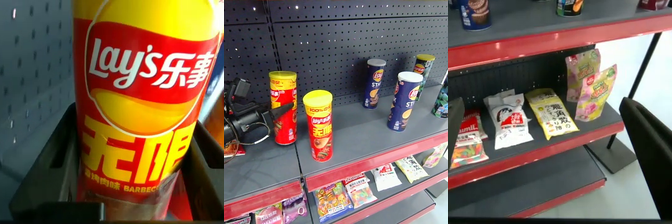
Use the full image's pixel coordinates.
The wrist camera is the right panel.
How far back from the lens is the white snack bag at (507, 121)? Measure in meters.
0.75 m
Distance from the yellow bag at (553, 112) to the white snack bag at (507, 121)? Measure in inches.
8 in
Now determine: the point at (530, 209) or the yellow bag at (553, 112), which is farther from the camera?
The point at (530, 209)
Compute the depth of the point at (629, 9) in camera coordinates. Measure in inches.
22 in
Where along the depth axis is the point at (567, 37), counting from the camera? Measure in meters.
0.46 m
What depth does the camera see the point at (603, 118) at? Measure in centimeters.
92 cm
